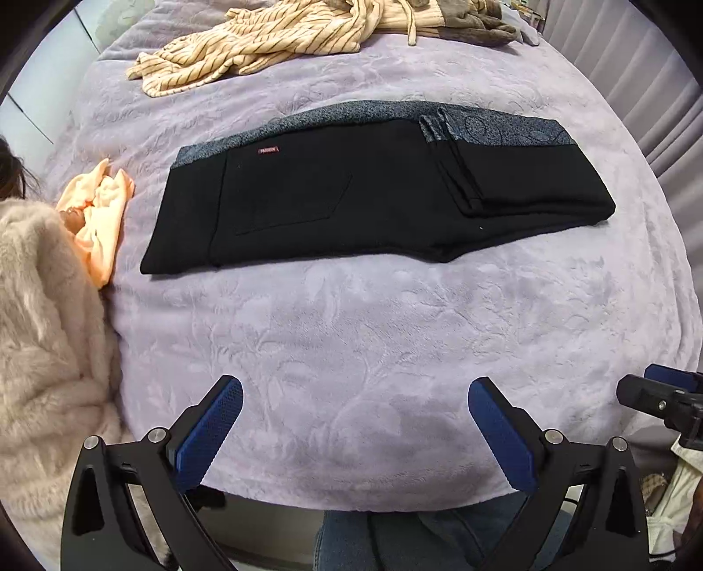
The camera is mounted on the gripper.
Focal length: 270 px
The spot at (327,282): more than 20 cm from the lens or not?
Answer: yes
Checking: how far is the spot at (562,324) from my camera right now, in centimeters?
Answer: The spot at (562,324) sits about 20.5 cm away.
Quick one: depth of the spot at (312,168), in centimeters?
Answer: I'd estimate 27.8 cm.
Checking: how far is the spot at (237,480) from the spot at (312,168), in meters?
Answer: It comes to 0.341 m.
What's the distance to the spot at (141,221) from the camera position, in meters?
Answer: The camera is 0.308 m from the spot at (141,221).
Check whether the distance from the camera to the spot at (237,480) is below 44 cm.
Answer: yes
